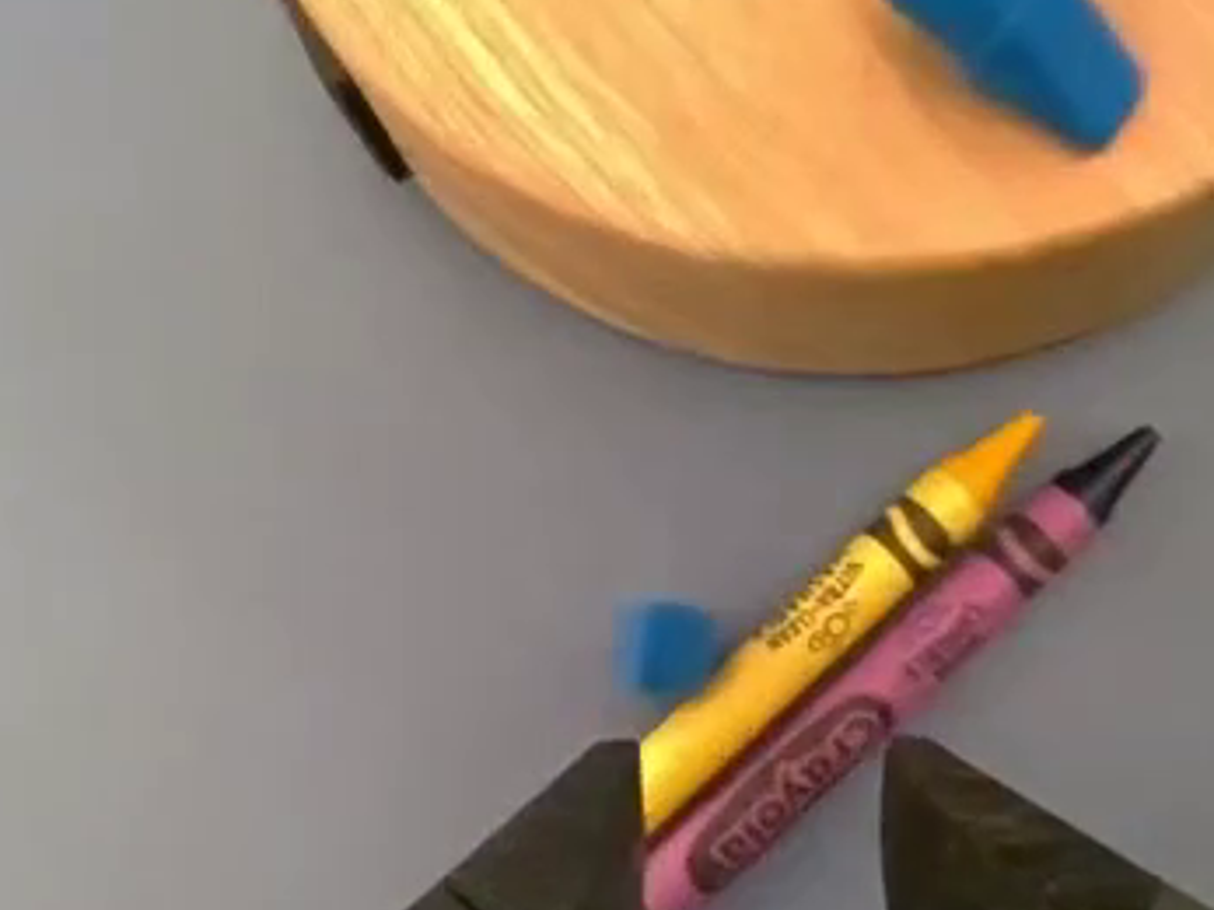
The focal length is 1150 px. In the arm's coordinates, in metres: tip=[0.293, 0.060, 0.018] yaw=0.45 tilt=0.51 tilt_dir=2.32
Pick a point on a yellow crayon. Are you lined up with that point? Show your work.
Yellow crayon: pixel (851, 607)
Going straight down, the gripper lands at: (788, 788)
Offset right in the image ≈ 0.006 m
Offset up in the image ≈ 0.020 m
Image right, in the arm's axes = (cos(yaw), sin(yaw)) = (cos(0.45), sin(0.45)) = (0.900, 0.435)
Image up, in the arm's axes = (-sin(yaw), cos(yaw)) = (-0.435, 0.900)
Move = offset right × image right + offset up × image up = 0.006 × (0.900, 0.435) + 0.020 × (-0.435, 0.900) = (-0.003, 0.021) m
New position = tip + move = (0.293, 0.060) + (-0.003, 0.021) = (0.290, 0.081) m
Distance to move = √((-0.003)² + 0.021²) = 0.021 m
Lined up (within 0.02 m)? 0.021 ≥ 0.02, so no
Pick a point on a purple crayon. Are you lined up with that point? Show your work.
Purple crayon: pixel (897, 691)
Going straight down, the gripper lands at: (788, 788)
Offset right in the image ≈ 0.012 m
Offset up in the image ≈ 0.011 m
Image right, in the arm's axes = (cos(yaw), sin(yaw)) = (cos(0.45), sin(0.45)) = (0.900, 0.435)
Image up, in the arm's axes = (-sin(yaw), cos(yaw)) = (-0.435, 0.900)
Move = offset right × image right + offset up × image up = 0.012 × (0.900, 0.435) + 0.011 × (-0.435, 0.900) = (0.006, 0.015) m
New position = tip + move = (0.293, 0.060) + (0.006, 0.015) = (0.299, 0.075) m
Distance to move = √(0.006² + 0.015²) = 0.016 m
Lined up (within 0.02 m)? 0.016 < 0.02, so yes
